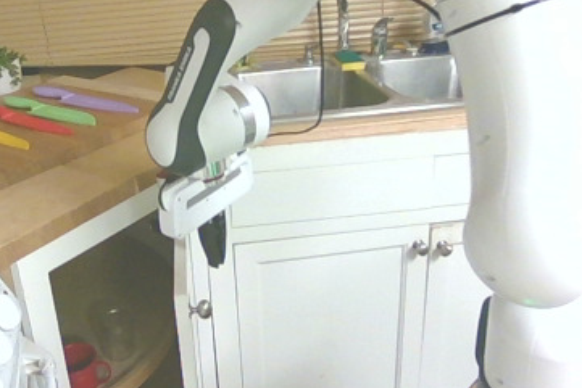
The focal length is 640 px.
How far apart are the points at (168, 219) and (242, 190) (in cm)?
16.8
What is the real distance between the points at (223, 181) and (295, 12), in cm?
37.8
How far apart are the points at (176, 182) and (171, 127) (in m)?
0.169
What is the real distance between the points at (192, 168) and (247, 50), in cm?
17.7
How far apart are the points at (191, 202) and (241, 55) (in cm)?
30.6
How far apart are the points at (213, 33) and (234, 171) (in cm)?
36.6
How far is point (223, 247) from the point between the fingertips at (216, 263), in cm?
3.3
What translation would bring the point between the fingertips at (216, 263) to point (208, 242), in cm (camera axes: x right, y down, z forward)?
-1.4, -4.0, -3.2
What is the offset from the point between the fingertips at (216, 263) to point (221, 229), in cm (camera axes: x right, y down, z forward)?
0.8, -5.9, -2.1
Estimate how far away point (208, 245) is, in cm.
104.0
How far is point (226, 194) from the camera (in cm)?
103.1
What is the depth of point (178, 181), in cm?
96.1
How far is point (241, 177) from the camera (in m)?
1.055
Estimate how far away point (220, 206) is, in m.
1.023
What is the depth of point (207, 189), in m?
0.997
